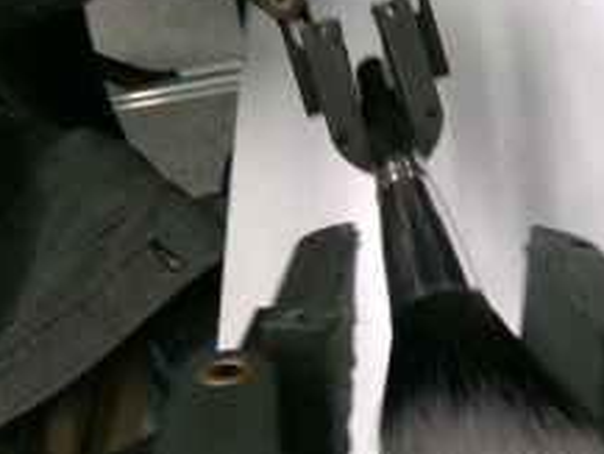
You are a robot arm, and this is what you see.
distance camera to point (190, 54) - 132.4 centimetres
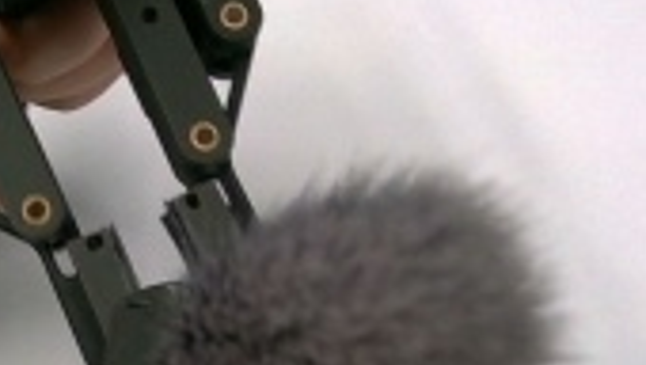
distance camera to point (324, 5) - 41.1 centimetres
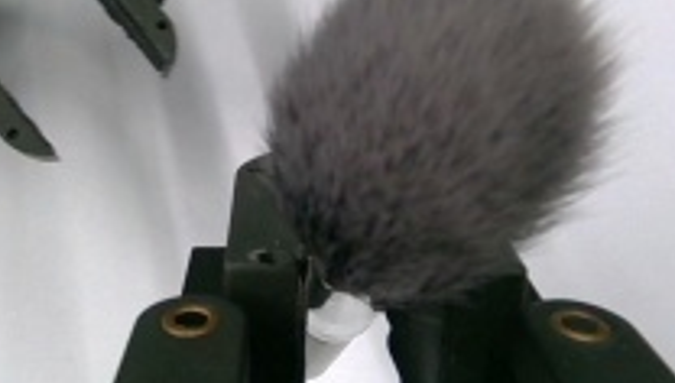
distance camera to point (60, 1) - 34.3 centimetres
